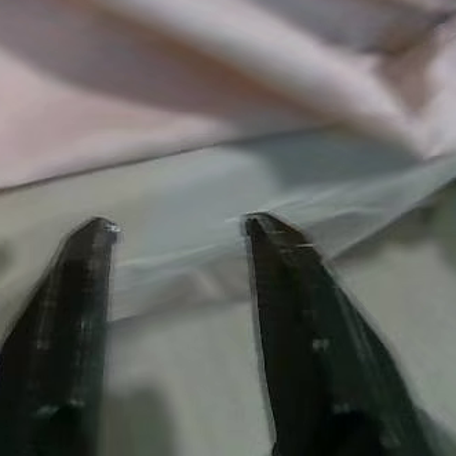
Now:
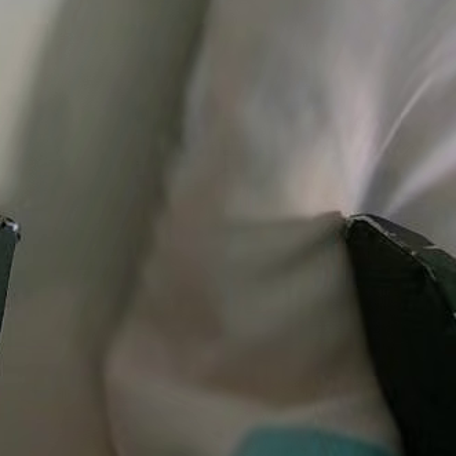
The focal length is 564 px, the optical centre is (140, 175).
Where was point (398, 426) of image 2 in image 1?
on the gripper
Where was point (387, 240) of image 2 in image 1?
on the gripper
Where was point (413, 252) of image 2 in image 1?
on the gripper
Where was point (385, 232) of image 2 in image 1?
on the gripper
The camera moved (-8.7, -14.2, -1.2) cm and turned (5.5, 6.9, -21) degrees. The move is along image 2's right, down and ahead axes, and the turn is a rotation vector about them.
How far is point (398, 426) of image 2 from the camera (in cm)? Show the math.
Match in image 1: it moves with the camera, so can't triangulate
Depth ≈ 8.5 cm
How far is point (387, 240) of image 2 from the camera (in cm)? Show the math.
Match in image 1: it moves with the camera, so can't triangulate
Depth ≈ 9.3 cm
